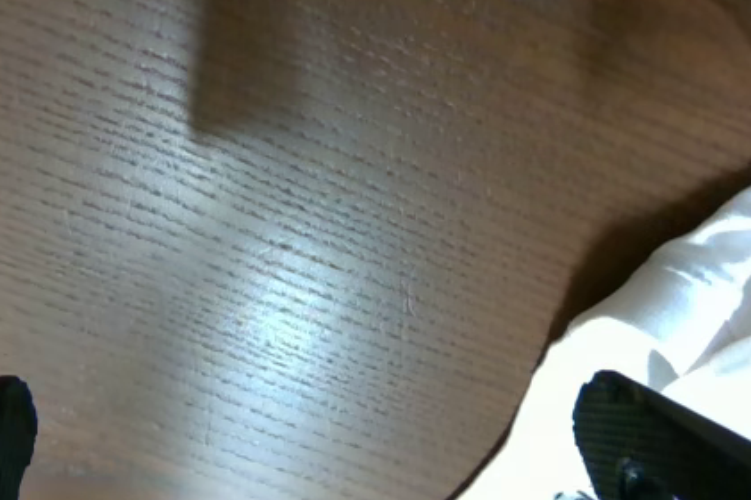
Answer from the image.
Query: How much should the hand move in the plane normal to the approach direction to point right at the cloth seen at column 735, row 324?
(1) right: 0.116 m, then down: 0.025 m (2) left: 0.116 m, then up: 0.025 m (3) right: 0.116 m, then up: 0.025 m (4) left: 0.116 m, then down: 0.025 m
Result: 1
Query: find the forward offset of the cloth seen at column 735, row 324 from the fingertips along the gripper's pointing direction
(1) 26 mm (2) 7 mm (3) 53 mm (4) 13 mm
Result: 3
